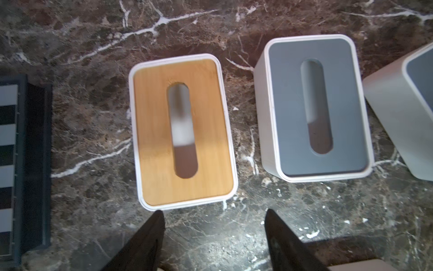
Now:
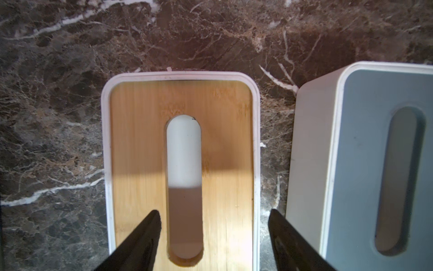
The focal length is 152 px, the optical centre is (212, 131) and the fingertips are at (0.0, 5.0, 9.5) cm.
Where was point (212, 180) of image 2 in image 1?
[198, 119]
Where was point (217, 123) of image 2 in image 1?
[198, 84]
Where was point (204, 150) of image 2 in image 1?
[192, 101]
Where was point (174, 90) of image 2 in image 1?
[170, 69]
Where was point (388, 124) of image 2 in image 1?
[300, 72]
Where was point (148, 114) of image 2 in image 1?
[156, 86]
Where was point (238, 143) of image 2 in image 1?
[212, 94]
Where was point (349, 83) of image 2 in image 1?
[272, 50]
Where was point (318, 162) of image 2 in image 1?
[267, 103]
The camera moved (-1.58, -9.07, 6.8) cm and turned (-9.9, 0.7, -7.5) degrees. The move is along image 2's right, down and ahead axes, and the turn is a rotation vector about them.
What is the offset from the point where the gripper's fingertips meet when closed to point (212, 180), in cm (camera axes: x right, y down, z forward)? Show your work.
Same point in image 1: (198, 119)
Lens distortion: small
Without the rotation = (198, 119) rotated by (9.9, -0.7, 7.5) degrees = (199, 90)
Parallax in y = 90 - 180 = -90 px
Pixels from centre = 90 - 131 = -41 px
Depth = (focal length × move down - pixels from centre × move ahead) / parallax = (152 × (-9.07) - (-41) × 6.8) / (-90) = (-1378.64 - (-278.8)) / (-90) = -1099.84 / (-90) = 12.2 cm
Right of the camera ≈ -0.1 cm
Down from the camera ≈ 3.7 cm
Offset = (right, down, depth) - fingertips = (-0.1, 3.7, 12.2) - (0.0, 5.0, 9.5) = (-0.1, -1.3, 2.7) cm
Between the fingers? no
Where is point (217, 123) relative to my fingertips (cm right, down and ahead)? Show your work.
Same point in image 1: (198, 84)
Lens distortion: small
Without the rotation = (198, 84) rotated by (9.9, -0.7, 7.5) degrees = (204, 52)
Parallax in y = 52 - 123 = -71 px
Pixels from centre = 52 - 131 = -79 px
Depth = (focal length × move down - pixels from centre × move ahead) / parallax = (152 × (-9.07) - (-79) × 6.8) / (-71) = (-1378.64 - (-537.2)) / (-71) = -841.44 / (-71) = 11.9 cm
Right of the camera = (x - centre x) × depth / focal length = (217 - 212) × 11.9 / 152 = 0.4 cm
Down from the camera = (y - centre y) × depth / focal length = (123 - 131) × 11.9 / 152 = -0.6 cm
Offset = (right, down, depth) - fingertips = (0.4, -0.6, 11.9) - (0.0, 5.0, 9.5) = (0.4, -5.6, 2.4) cm
Between the fingers? no
